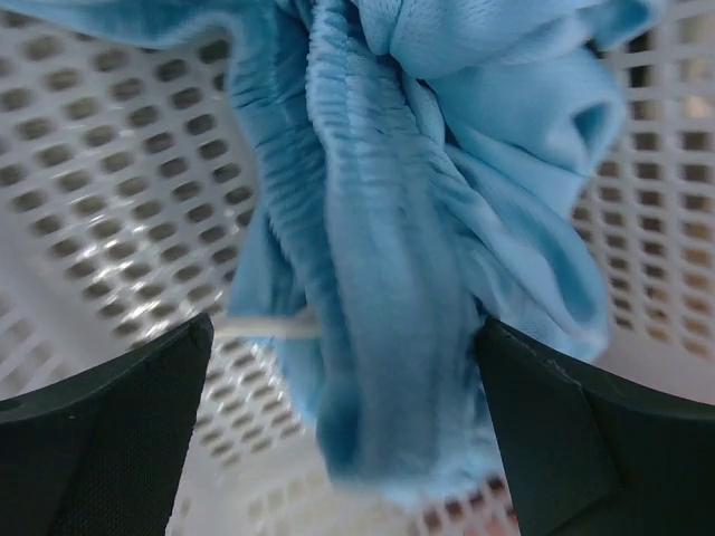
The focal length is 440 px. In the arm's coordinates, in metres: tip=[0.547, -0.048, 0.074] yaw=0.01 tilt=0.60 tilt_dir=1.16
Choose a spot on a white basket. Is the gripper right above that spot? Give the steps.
White basket: pixel (127, 166)
Where the gripper would land: (348, 324)
Offset right in the image ≈ -0.069 m
Offset up in the image ≈ 0.050 m
Image right, in the arm's axes = (cos(yaw), sin(yaw)) = (cos(0.01), sin(0.01)) = (1.000, 0.010)
Image up, in the arm's axes = (-sin(yaw), cos(yaw)) = (-0.010, 1.000)
Move = offset right × image right + offset up × image up = -0.069 × (1.000, 0.010) + 0.050 × (-0.010, 1.000) = (-0.070, 0.049) m
Target = tip + move = (0.547, -0.048) + (-0.070, 0.049) = (0.477, 0.001) m
Distance to move = √((-0.070)² + 0.049²) = 0.085 m
Lined up (within 0.02 m)? 0.085 ≥ 0.02, so no
